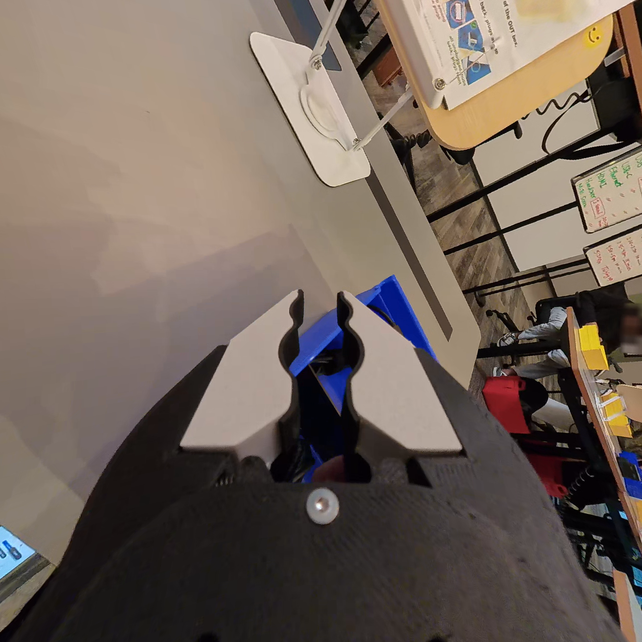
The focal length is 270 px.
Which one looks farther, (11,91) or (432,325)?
(432,325)

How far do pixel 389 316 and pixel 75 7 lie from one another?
1.319ft

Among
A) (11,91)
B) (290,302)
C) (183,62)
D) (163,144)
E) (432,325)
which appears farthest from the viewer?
(432,325)

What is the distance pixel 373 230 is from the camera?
0.479 metres

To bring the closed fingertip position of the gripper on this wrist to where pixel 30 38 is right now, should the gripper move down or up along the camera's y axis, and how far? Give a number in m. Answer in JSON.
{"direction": "up", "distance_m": 0.202}

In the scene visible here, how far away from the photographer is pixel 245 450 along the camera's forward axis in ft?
0.208

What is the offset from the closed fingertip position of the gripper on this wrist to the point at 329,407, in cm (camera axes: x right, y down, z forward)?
(0.7, 9.0, 8.2)

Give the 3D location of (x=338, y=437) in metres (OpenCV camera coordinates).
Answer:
(0.016, 0.108, 0.250)

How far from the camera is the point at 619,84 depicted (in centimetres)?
105.2

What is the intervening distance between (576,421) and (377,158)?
96.17 inches

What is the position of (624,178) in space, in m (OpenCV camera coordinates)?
(1.166, -0.547, 1.036)

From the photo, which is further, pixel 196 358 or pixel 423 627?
pixel 196 358

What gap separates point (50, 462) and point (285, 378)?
195 millimetres

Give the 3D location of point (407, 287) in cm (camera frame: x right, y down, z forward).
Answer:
(16.6, -6.4, 51.9)

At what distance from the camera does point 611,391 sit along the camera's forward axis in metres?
2.131

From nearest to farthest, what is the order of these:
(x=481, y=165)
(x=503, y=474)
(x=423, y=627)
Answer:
(x=423, y=627), (x=503, y=474), (x=481, y=165)

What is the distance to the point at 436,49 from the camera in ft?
0.991

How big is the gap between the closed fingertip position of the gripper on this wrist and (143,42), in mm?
337

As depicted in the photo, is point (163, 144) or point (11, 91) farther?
point (163, 144)

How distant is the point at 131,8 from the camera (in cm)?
26.6

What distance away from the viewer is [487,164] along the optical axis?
12.066 ft

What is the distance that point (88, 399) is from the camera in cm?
18.7

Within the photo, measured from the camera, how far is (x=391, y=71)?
2204 mm

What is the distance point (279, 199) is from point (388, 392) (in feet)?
1.077

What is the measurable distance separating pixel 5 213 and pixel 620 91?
1847mm

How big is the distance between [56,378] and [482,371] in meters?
2.936

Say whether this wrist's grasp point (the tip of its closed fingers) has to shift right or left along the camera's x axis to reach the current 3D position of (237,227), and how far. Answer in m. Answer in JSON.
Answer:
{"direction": "left", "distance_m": 0.092}
